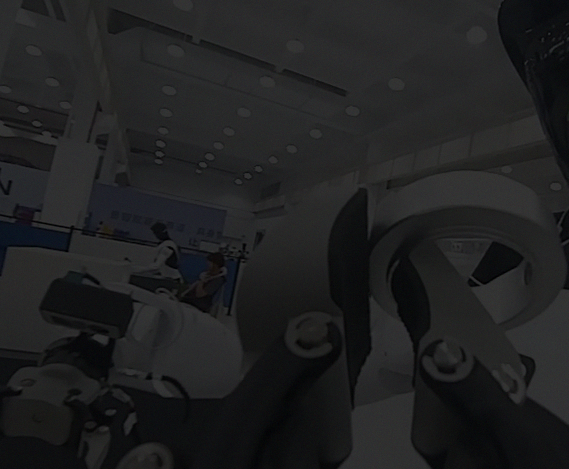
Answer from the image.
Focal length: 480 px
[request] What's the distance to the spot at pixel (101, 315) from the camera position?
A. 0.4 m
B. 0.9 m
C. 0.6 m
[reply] A
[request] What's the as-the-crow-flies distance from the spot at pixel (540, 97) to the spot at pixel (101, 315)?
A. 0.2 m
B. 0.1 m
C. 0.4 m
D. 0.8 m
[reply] C
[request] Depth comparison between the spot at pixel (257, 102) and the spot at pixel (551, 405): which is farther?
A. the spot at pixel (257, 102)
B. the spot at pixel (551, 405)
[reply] A
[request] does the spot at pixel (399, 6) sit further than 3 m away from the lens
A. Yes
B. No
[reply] A
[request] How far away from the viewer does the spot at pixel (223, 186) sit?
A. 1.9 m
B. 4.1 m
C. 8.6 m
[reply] C
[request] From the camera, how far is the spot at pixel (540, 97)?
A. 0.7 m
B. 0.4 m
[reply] B
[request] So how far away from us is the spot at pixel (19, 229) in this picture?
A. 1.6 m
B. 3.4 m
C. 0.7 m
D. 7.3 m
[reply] D
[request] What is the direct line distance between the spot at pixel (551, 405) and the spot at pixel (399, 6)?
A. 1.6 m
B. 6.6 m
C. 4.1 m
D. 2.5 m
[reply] B
